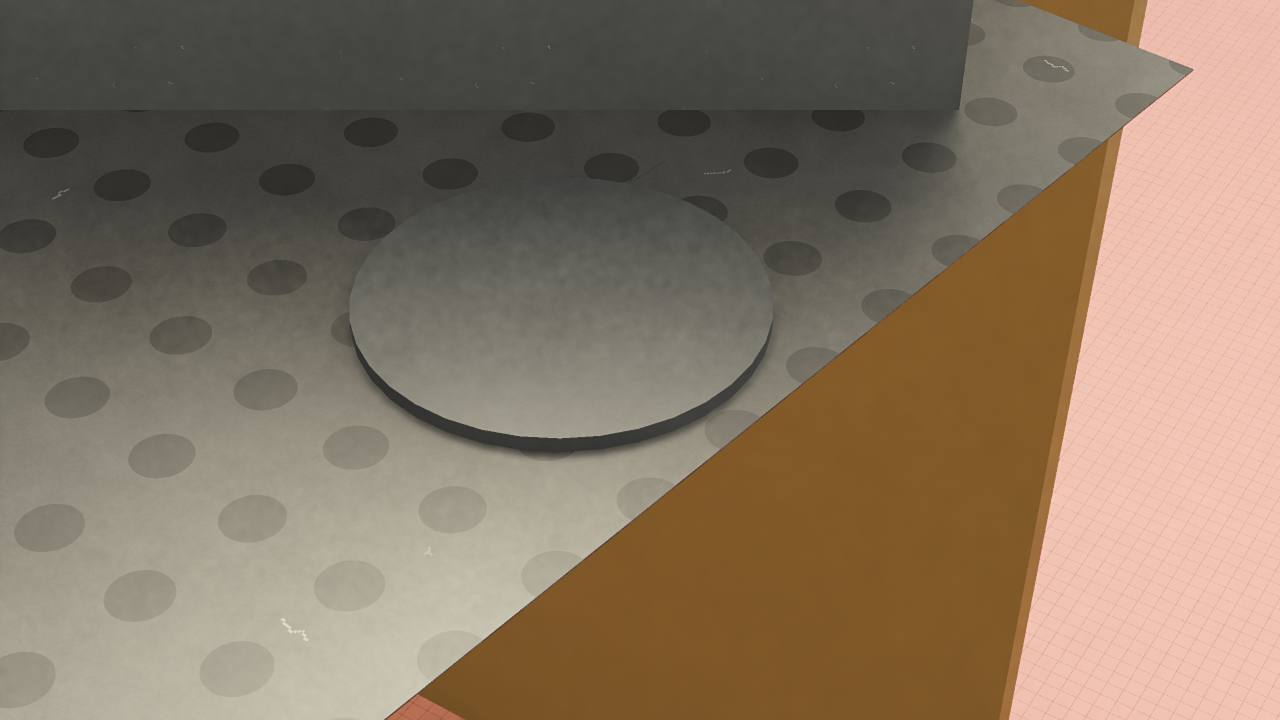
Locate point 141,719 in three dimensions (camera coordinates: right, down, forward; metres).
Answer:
(-0.095, 0.068, 0.384)

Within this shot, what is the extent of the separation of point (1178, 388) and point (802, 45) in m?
1.459

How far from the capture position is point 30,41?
53.4cm

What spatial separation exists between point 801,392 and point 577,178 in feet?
2.225

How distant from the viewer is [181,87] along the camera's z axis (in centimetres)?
54.4

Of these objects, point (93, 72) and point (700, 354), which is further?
point (93, 72)

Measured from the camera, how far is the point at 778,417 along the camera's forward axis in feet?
3.958

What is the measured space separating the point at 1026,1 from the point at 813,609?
470 millimetres

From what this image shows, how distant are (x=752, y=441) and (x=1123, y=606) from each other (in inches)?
23.49

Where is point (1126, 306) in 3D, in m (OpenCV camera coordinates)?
(0.486, -0.053, 2.014)

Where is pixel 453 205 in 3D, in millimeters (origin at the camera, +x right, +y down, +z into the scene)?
(-47, -39, 508)

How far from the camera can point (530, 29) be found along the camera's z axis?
53.5 cm

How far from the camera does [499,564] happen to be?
41.7 cm

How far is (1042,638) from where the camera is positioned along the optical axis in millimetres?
1668

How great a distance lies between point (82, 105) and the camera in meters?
0.547

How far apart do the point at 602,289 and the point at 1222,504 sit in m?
1.421

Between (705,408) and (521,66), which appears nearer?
(705,408)

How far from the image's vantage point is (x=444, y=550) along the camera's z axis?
420 mm

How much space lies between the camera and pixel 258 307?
48.2 cm

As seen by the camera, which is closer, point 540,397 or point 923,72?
point 540,397

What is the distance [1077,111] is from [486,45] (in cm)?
16.2
